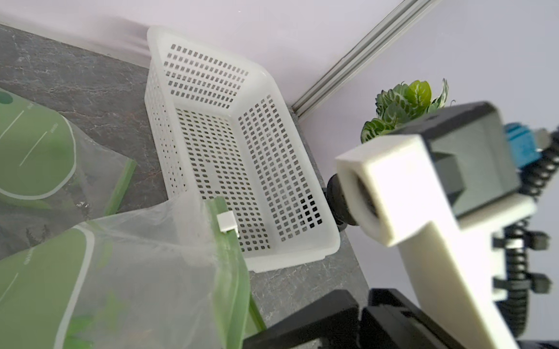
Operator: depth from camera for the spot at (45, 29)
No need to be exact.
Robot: It's about 45 cm away.
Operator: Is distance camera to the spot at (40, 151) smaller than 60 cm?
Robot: yes
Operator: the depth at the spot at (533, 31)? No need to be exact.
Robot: Roughly 67 cm.
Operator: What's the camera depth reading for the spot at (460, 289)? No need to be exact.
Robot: Maybe 11 cm.
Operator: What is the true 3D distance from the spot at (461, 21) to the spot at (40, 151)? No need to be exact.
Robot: That's roughly 78 cm.
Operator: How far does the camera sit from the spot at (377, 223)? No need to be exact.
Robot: Maybe 10 cm.
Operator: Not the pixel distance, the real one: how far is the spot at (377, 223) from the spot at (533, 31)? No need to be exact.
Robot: That's roughly 73 cm.
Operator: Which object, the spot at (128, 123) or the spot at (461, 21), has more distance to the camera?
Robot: That's the spot at (461, 21).
